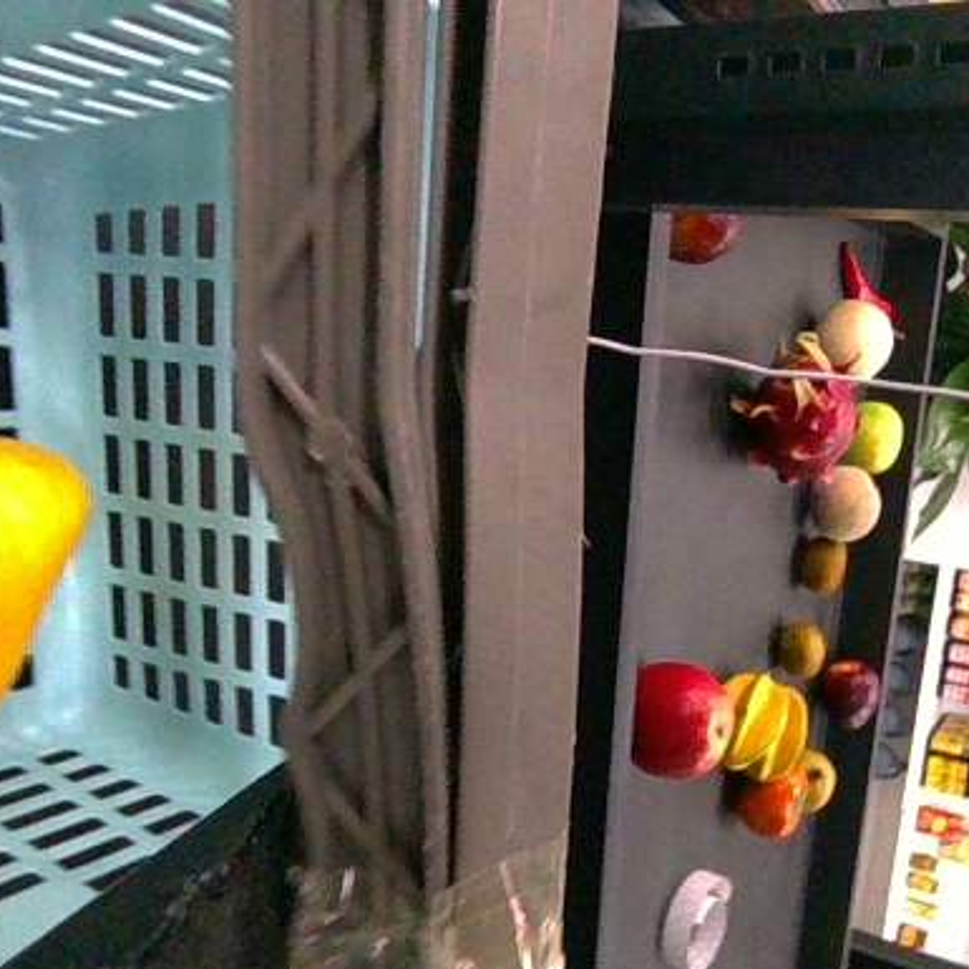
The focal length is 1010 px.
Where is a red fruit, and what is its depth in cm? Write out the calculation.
Location: (685, 705)
Endpoints: (679, 779), (688, 666)
Size in the image = √((688 − 679)² + (779 − 666)²) = 113 px
True size ≈ 9.3 cm
Depth = focal length × true size / size in the image = 1010 × 9.3 / 113 = 83.1 cm
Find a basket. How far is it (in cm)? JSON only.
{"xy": [26, 157], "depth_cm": 32.5}
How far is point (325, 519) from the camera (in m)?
0.08
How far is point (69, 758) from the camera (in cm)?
35.8
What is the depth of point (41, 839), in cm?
30.4
